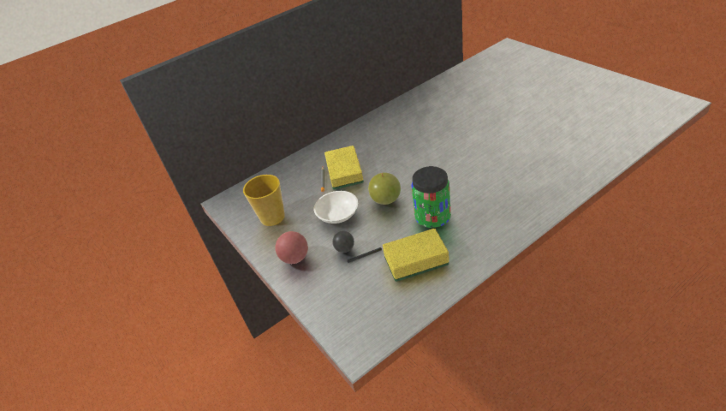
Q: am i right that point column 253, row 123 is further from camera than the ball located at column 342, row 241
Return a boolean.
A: true
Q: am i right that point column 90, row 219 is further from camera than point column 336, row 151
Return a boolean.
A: true
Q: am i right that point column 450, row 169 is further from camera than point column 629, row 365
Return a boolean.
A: false
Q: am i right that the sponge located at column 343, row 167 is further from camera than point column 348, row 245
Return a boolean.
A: true
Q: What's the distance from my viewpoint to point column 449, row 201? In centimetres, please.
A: roughly 98.6 cm
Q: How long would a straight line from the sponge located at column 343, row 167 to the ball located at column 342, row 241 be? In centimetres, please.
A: roughly 24.1 cm
